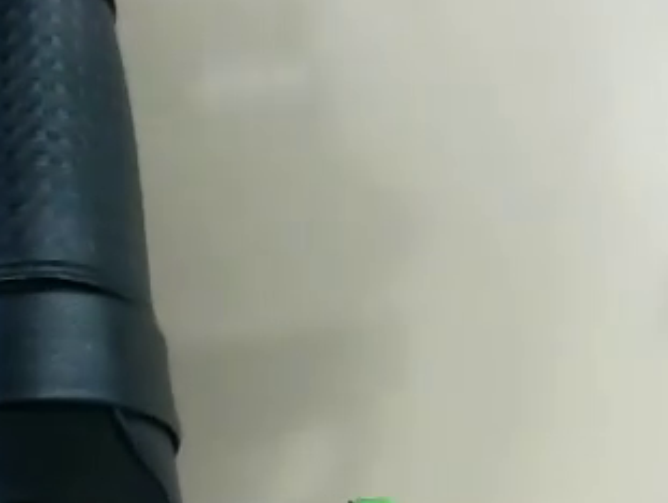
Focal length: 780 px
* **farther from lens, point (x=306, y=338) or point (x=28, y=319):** point (x=306, y=338)
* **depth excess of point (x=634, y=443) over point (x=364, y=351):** 2.0 inches
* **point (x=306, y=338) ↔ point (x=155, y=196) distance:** 2.6 inches
